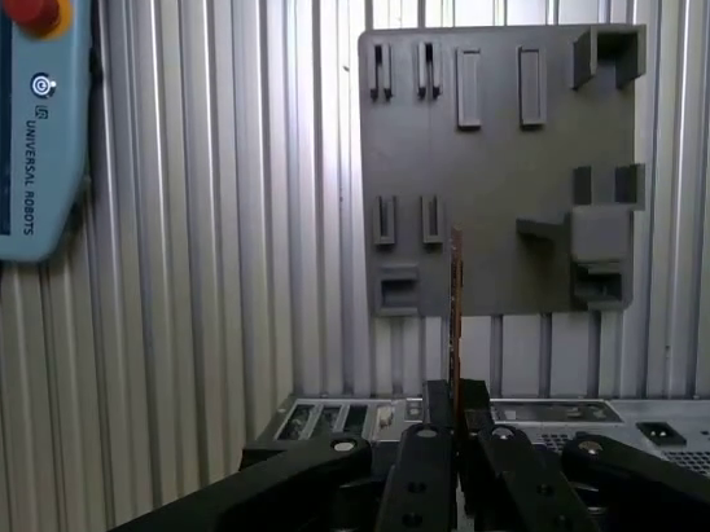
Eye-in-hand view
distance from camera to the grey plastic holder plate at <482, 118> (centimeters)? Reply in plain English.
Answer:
Along the camera's viewing axis, the grey plastic holder plate at <482, 118> is 38.2 centimeters out.
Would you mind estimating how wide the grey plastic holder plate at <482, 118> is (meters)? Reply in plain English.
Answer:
Measured across, the grey plastic holder plate at <482, 118> comes to 0.196 meters.
